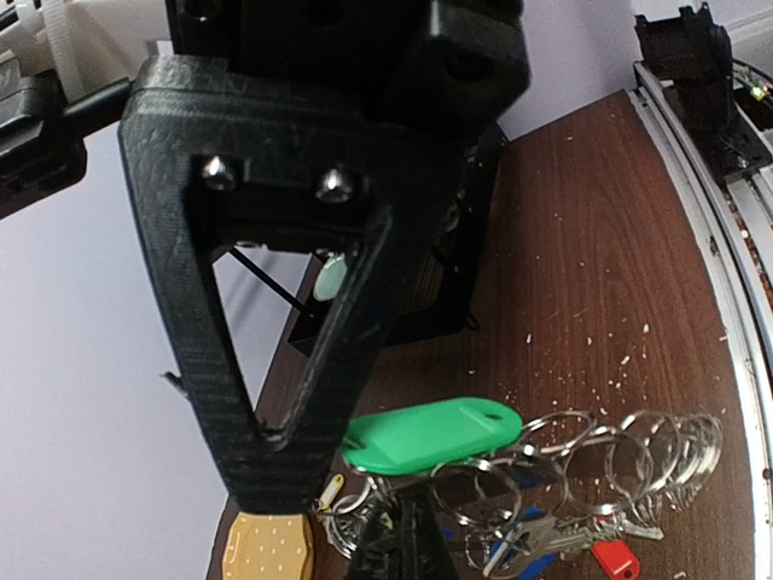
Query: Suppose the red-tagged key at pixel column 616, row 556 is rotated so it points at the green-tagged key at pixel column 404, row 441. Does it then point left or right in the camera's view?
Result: left
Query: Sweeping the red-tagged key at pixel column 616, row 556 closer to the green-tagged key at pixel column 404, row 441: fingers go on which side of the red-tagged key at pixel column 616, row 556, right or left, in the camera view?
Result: right
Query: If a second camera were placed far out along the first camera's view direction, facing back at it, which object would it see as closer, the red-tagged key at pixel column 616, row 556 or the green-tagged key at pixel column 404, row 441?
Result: the red-tagged key
